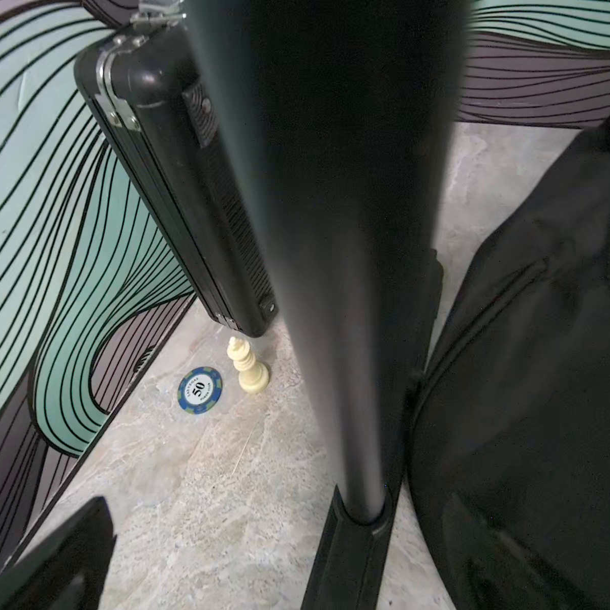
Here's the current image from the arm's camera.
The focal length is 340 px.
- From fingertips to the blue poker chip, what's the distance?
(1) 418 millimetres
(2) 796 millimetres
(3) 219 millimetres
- 3
